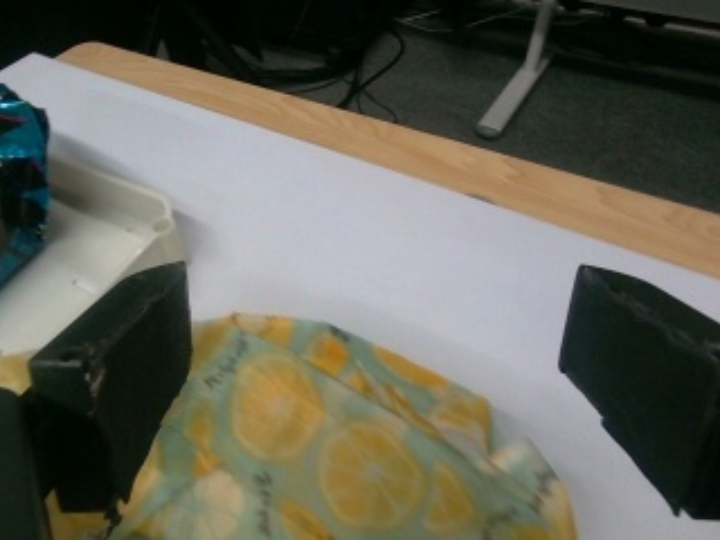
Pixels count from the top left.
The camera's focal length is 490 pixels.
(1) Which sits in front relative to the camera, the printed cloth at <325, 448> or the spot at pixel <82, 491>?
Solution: spot at pixel <82, 491>
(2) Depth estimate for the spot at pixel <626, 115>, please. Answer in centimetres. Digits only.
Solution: 148.0
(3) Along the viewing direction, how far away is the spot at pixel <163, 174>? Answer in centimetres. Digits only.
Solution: 40.9
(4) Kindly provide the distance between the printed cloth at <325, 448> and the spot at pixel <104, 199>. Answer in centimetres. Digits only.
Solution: 26.7
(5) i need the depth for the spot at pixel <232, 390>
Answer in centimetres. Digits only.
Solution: 24.9
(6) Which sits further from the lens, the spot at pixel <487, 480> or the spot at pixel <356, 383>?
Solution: spot at pixel <356, 383>
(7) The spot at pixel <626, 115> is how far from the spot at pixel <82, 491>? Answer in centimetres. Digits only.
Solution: 170.4
